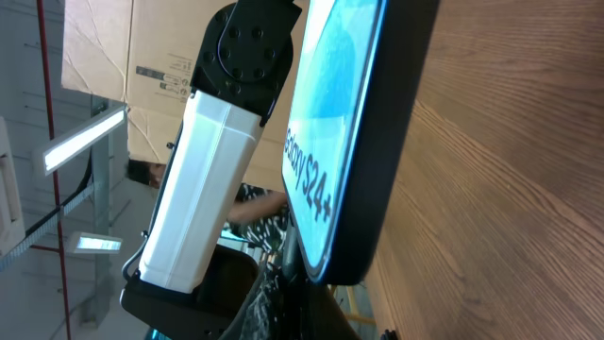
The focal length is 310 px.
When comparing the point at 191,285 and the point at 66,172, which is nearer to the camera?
the point at 191,285

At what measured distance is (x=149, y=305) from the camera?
26.2 cm

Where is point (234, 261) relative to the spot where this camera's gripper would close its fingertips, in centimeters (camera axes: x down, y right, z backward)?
(6.2, -6.8, -22.6)

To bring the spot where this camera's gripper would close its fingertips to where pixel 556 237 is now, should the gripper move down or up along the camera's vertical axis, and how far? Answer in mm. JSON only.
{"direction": "down", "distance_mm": 36}

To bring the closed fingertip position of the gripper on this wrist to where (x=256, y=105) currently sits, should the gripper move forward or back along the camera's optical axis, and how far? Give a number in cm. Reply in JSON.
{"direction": "forward", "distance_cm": 11.7}

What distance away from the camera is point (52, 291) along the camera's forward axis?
4.739 meters

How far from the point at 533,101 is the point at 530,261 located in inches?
7.72

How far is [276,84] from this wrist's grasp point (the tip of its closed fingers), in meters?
0.145

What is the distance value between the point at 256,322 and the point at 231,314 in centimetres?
24.5

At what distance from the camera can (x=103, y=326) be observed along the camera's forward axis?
17.720 feet

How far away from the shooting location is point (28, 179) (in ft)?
13.750

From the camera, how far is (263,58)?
0.642ft

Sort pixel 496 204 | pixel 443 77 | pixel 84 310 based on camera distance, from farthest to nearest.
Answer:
pixel 84 310
pixel 443 77
pixel 496 204

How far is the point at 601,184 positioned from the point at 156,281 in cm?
41.7

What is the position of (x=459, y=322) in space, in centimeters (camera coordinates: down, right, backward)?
(20.7, 21.5, -40.8)

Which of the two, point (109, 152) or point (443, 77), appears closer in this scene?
point (443, 77)

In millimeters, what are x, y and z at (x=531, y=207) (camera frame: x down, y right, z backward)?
(44, 267, -348)

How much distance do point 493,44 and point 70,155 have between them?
4511mm

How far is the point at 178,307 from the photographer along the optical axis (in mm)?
264

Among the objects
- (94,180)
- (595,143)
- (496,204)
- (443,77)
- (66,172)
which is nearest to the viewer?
(595,143)

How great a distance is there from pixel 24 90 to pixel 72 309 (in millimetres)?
3585

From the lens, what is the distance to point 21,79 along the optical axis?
390.0 centimetres

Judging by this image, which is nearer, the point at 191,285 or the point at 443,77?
the point at 191,285

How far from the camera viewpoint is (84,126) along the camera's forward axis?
13.019ft

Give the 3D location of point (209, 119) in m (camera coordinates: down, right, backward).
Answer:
(-0.035, -0.064, -0.217)

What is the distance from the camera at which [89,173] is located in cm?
476.2
